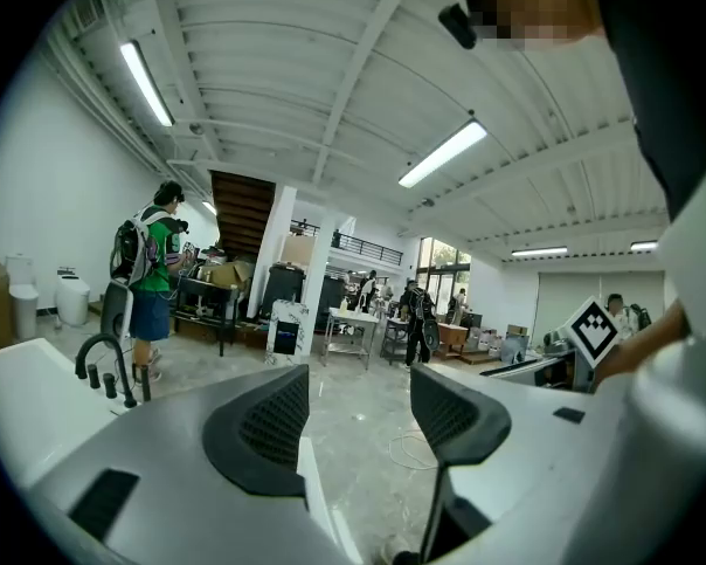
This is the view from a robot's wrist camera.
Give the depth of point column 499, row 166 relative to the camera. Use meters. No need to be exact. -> Around 1.5 meters.
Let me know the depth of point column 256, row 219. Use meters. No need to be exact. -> Around 3.5 meters.
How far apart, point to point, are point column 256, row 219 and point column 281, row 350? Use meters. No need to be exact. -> Around 2.9 meters.
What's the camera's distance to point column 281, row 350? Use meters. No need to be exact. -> Around 2.1 meters.
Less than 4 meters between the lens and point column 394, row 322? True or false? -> True.
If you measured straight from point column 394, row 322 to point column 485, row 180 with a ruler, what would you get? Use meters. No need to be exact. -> Around 2.5 meters.
